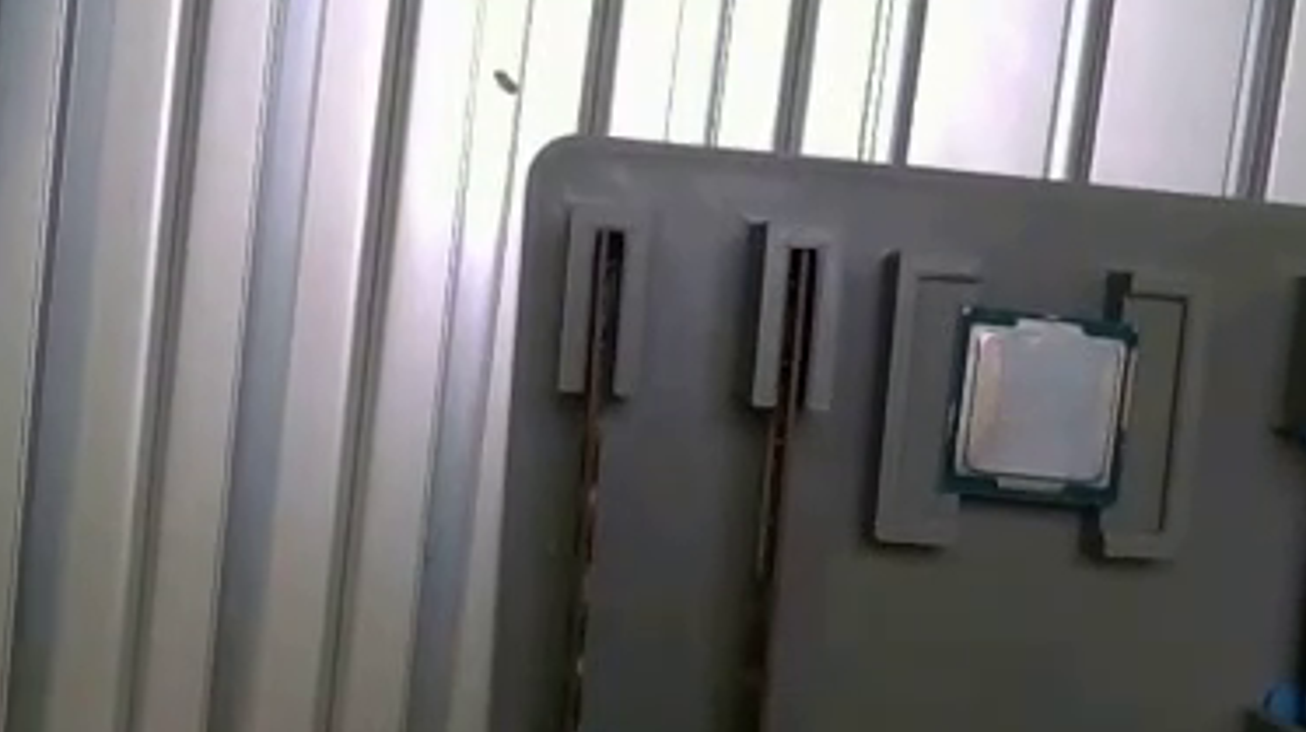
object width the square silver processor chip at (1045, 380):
3.4 cm.
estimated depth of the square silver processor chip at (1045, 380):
27.3 cm.
